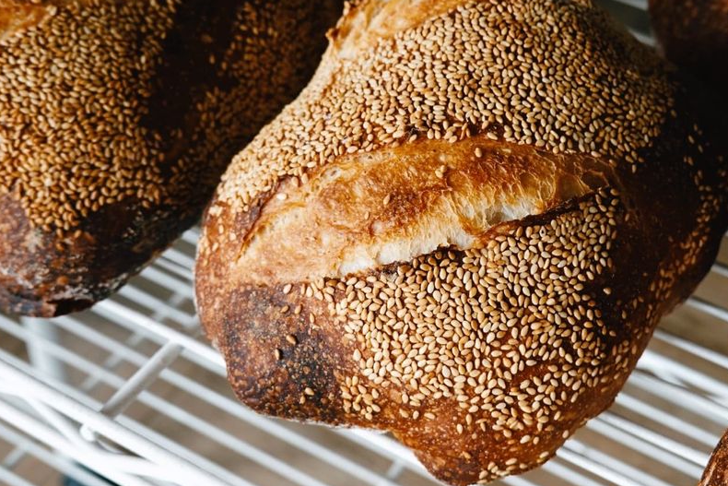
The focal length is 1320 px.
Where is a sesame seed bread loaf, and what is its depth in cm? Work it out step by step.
Pixel: (464, 220)
Endpoints: (245, 402), (657, 58)
Apparent size = √((657 - 245)² + (402 - 58)²) = 537 px
True size ≈ 18.0 cm
Depth = focal length · true size / apparent size = 1320 · 18.0 / 537 = 44.2 cm
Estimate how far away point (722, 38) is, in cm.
53.4
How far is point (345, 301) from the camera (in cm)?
43.2
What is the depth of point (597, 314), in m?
0.43
